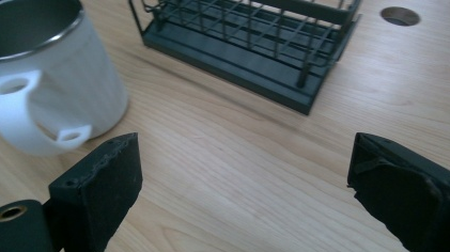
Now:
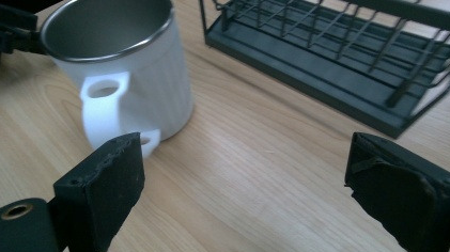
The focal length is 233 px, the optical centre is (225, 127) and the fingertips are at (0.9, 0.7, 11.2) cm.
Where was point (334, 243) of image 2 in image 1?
[248, 209]
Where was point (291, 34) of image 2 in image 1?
[211, 29]
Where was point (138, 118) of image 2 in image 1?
[62, 114]
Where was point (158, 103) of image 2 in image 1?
[81, 99]
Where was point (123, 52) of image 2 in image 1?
[32, 50]
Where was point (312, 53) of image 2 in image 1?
[237, 46]
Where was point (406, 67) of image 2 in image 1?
[306, 51]
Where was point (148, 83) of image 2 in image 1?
[64, 81]
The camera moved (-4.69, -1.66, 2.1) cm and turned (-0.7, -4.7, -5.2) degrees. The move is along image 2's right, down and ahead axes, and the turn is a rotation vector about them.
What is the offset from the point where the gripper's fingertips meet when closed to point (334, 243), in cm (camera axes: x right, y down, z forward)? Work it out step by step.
Match in image 1: (248, 209)
Lens distortion: small
Corrected for the turn = (248, 209) rotated by (0.7, 4.7, 5.2) degrees = (260, 209)
Parallax in x = 260 − 334 = -74 px
Pixels from centre = 260 − 225 = 35 px
Depth = (focal length × move right − pixels from centre × move ahead) / parallax = (233 × (-4.69) − 35 × 2.1) / (-74) = (-1092.77 − 73.5) / (-74) = -1166.27 / (-74) = 15.8 cm
Right of the camera = (x − centre x) × depth / focal length = (334 − 225) × 15.8 / 233 = 7.4 cm
Down from the camera = (y − centre y) × depth / focal length = (243 − 127) × 15.8 / 233 = 7.9 cm
From the fingertips = (right, down, depth) − fingertips = (7.4, 7.9, 15.8) − (0.9, 0.7, 11.2) = (6.5, 7.2, 4.6) cm
Between the fingers? no
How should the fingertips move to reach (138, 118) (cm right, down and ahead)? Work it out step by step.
Match in image 1: (62, 114)
Lens distortion: small
Corrected for the turn = (62, 114) rotated by (0.7, 4.7, 5.2) degrees = (91, 99)
Parallax in x = 91 − 138 = -47 px
Pixels from centre = 91 − 225 = -134 px
Depth = (focal length × move right − pixels from centre × move ahead) / parallax = (233 × (-4.69) − (-134) × 2.1) / (-47) = (-1092.77 − (-281.4)) / (-47) = -811.37 / (-47) = 17.3 cm
Right of the camera = (x − centre x) × depth / focal length = (138 − 225) × 17.3 / 233 = -6.5 cm
Down from the camera = (y − centre y) × depth / focal length = (118 − 127) × 17.3 / 233 = -0.7 cm
From the fingertips = (right, down, depth) − fingertips = (-6.5, -0.7, 17.3) − (0.9, 0.7, 11.2) = (-7.4, -1.4, 6.1) cm
Between the fingers? no
